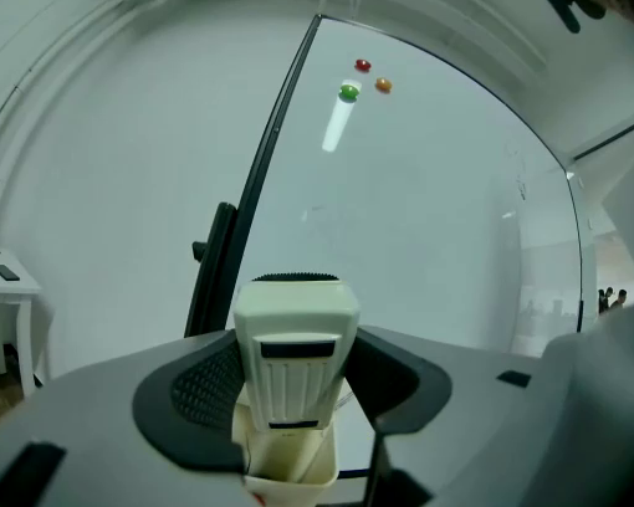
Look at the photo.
Say the depth of the cream-white eraser at pixel (294, 343).
A) 6.9 cm
B) 12.0 cm
Answer:
A)
Which one is closer up, the surface at (425, 105) or the surface at (331, 157)?
A) the surface at (331, 157)
B) the surface at (425, 105)
Answer:
A)
What's the spatial distance between the surface at (284, 225) and the cream-white eraser at pixel (294, 343)?
A) 27.2 cm
B) 14.6 cm
C) 50.8 cm
D) 94.7 cm
Answer:
B)
Estimate the distance between the camera and the surface at (310, 167).
A) 78.8 cm
B) 40.7 cm
C) 10.9 cm
D) 21.0 cm
Answer:
D)
Could you estimate how far the surface at (366, 245) is from the camera?
A) 13.5 cm
B) 21.3 cm
Answer:
B)
does the surface at (284, 225) exceed 40 cm in distance from the camera
A) No
B) Yes
Answer:
A)
From the camera, how far is the surface at (333, 208)?
A) 21.0 cm
B) 166.2 cm
C) 83.4 cm
D) 41.9 cm
Answer:
A)
Tell me the distance between the camera and the surface at (393, 303).
A) 6.5 cm
B) 21.2 cm
C) 11.8 cm
Answer:
B)
